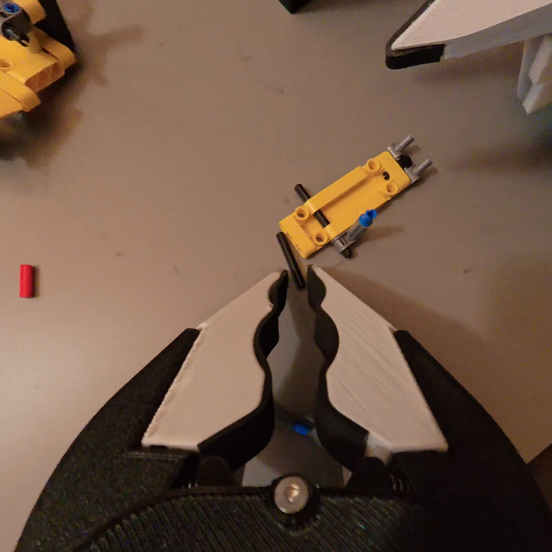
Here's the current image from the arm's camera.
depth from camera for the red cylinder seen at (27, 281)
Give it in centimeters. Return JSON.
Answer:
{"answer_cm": 15.1}
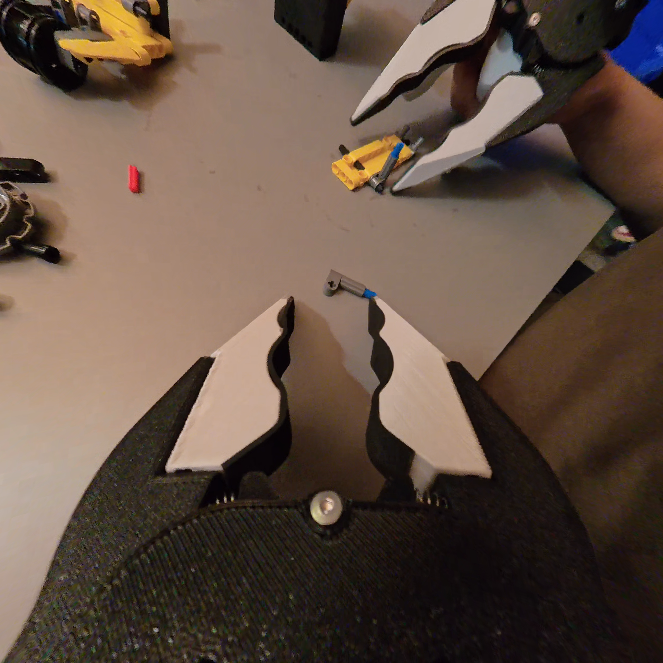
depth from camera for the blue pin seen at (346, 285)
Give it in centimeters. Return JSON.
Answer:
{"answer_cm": 16.8}
